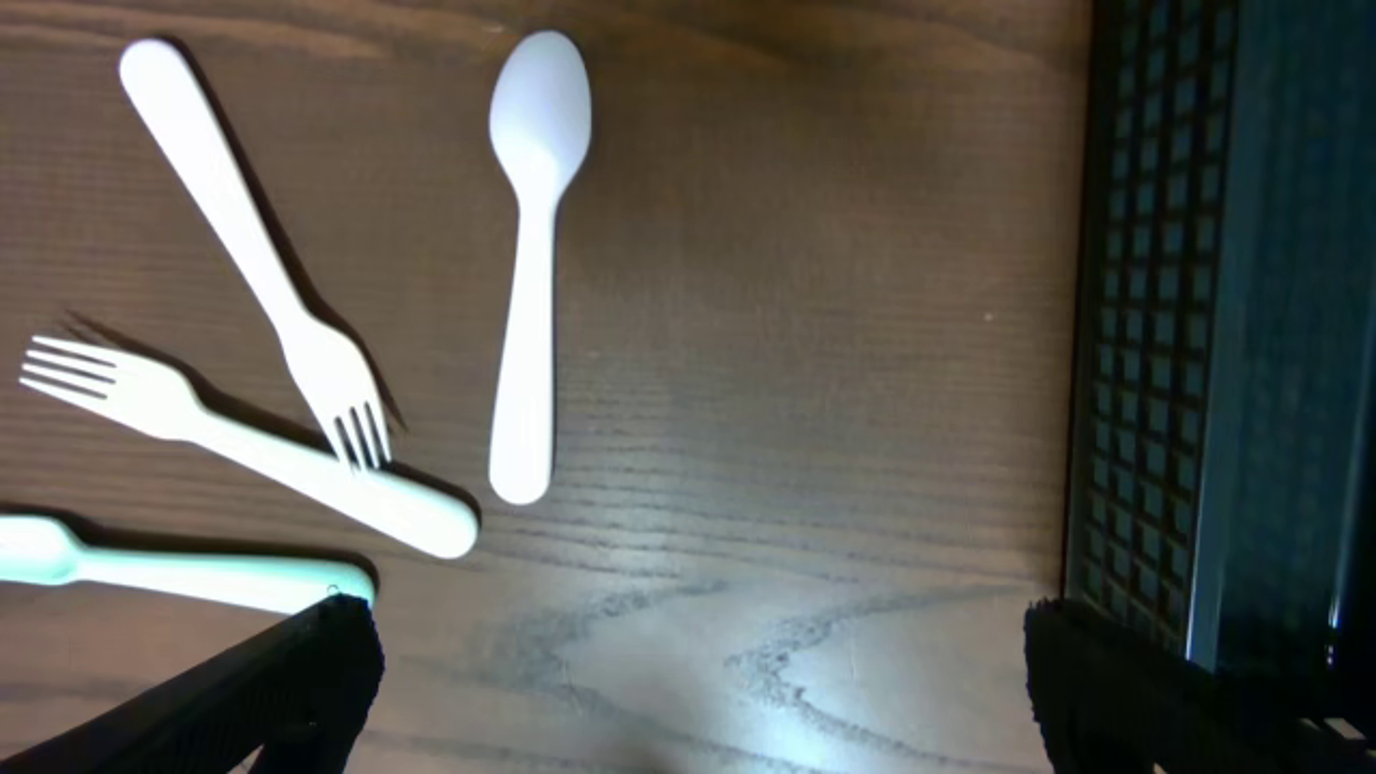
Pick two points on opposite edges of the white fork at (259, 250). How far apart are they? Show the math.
Physical size ≈ 15.9 cm
Edges: (138, 41), (382, 461)
Size in the image = sqrt((382 - 138)^2 + (461 - 41)^2) = 486 px
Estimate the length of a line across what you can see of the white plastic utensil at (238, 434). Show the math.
Physical size ≈ 17.1 cm
Edges: (31, 348), (473, 533)
Size in the image = sqrt((473 - 31)^2 + (533 - 348)^2) = 479 px
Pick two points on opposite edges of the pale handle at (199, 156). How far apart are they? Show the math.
Physical size ≈ 10.2 cm
Edges: (137, 42), (290, 321)
Size in the image = sqrt((290 - 137)^2 + (321 - 42)^2) = 318 px
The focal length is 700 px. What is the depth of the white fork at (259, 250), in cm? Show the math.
Distance from the camera = focal length * physical size / size in the image = 700 * 15.9 / 486 = 22.9 cm
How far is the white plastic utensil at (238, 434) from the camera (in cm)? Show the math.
Distance from the camera = focal length * physical size / size in the image = 700 * 17.1 / 479 = 25.0 cm
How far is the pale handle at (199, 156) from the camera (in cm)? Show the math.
Distance from the camera = focal length * physical size / size in the image = 700 * 10.2 / 318 = 22.5 cm
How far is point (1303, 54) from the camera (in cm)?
22.5
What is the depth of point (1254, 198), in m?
0.160
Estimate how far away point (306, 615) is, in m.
0.084
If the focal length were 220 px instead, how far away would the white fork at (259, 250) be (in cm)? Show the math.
Distance from the camera = focal length * physical size / size in the image = 220 * 15.9 / 486 = 7.2 cm
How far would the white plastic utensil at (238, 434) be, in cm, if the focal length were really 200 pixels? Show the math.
Distance from the camera = focal length * physical size / size in the image = 200 * 17.1 / 479 = 7.1 cm
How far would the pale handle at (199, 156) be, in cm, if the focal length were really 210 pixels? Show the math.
Distance from the camera = focal length * physical size / size in the image = 210 * 10.2 / 318 = 6.7 cm
